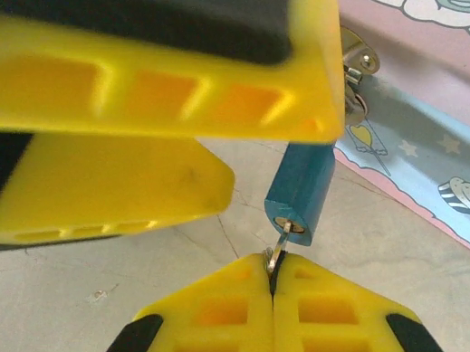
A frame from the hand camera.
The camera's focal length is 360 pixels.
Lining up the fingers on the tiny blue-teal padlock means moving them 5 millimeters to the right and 25 millimeters up.
